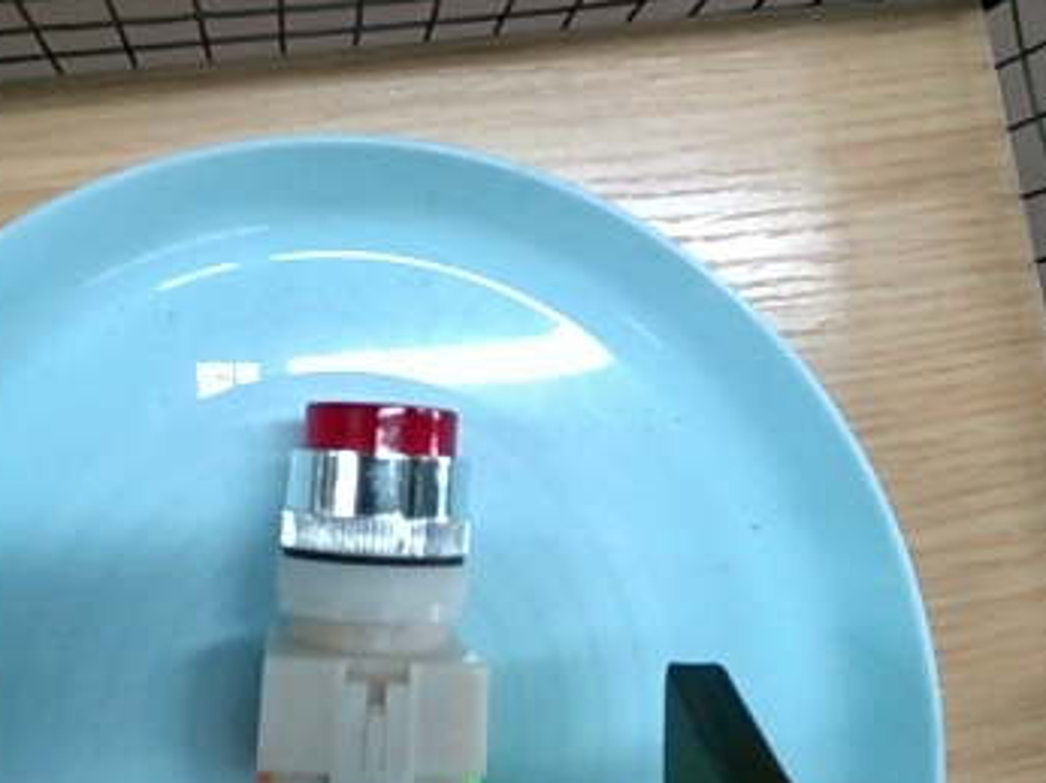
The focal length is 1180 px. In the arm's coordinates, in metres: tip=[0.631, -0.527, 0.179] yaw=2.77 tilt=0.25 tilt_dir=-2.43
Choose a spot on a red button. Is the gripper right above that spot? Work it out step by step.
Red button: at (373, 663)
Spot straight below the gripper: (325, 694)
Gap right in the image ≈ 0.007 m
Gap up in the image ≈ 0.005 m
Image right, in the arm's axes = (cos(yaw), sin(yaw)) = (cos(2.77), sin(2.77)) = (-0.932, 0.363)
Image up, in the arm's axes = (-sin(yaw), cos(yaw)) = (-0.363, -0.932)
Move = gap right × image right + gap up × image up = 0.007 × (-0.932, 0.363) + 0.005 × (-0.363, -0.932) = (-0.008, -0.002) m
Target = tip + move = (0.631, -0.527) + (-0.008, -0.002) = (0.623, -0.529) m
Distance to move = √((-0.008)² + (-0.002)²) = 0.008 m
Lined up (within 0.02 m)? 0.008 < 0.02, so yes
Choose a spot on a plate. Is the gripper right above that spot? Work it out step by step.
Plate: at (25, 485)
Spot straight below the gripper: (325, 694)
Gap right in the image ≈ -0.046 m
Gap up in the image ≈ 0.028 m
Image right, in the arm's axes = (cos(yaw), sin(yaw)) = (cos(2.77), sin(2.77)) = (-0.932, 0.363)
Image up, in the arm's axes = (-sin(yaw), cos(yaw)) = (-0.363, -0.932)
Move = gap right × image right + gap up × image up = -0.046 × (-0.932, 0.363) + 0.028 × (-0.363, -0.932) = (0.033, -0.043) m
Target = tip + move = (0.631, -0.527) + (0.033, -0.043) = (0.664, -0.570) m
Distance to move = √(0.033² + (-0.043)²) = 0.054 m
Lined up (within 0.02 m)? 0.054 ≥ 0.02, so no
